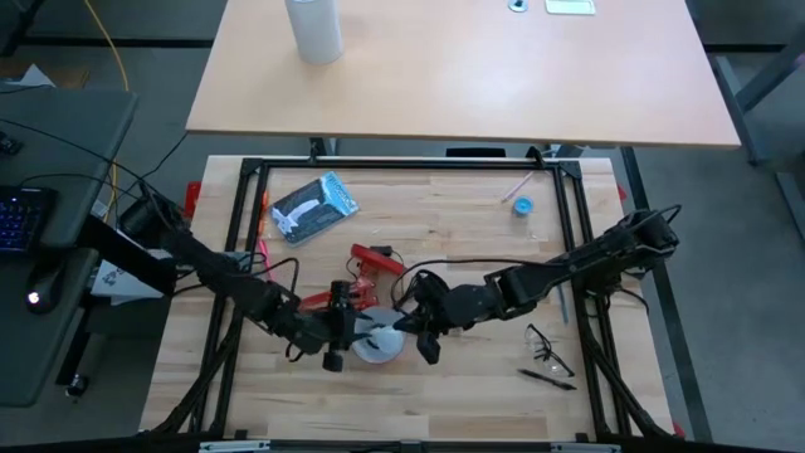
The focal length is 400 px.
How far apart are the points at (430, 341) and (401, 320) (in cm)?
11.4
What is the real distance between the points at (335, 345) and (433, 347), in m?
0.24
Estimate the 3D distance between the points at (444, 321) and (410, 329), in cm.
7.9
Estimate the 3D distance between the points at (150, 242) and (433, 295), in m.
0.48
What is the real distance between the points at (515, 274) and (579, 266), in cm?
10.2
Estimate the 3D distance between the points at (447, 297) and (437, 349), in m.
0.09
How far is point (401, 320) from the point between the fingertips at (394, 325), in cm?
2.2
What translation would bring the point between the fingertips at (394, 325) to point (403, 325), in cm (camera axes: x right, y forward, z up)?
1.7, -2.1, 0.5
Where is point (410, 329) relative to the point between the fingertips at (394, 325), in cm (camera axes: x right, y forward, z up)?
3.1, -2.2, -0.2
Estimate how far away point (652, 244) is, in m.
0.67
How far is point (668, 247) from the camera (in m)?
0.66
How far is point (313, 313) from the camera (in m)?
0.78
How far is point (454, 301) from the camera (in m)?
0.64
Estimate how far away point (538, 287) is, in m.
0.66
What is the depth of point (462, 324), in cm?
70.9
